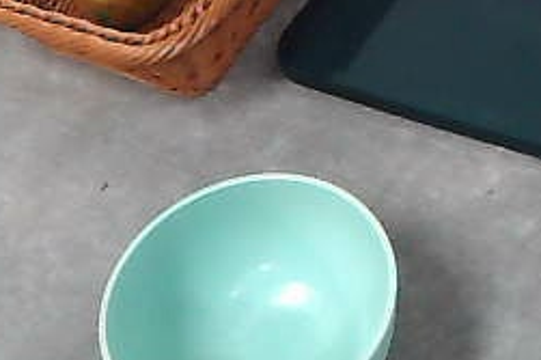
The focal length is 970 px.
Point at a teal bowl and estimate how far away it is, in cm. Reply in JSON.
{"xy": [251, 302], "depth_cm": 42.2}
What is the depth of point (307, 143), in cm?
48.2
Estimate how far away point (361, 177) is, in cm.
45.9
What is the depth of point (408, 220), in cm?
43.6
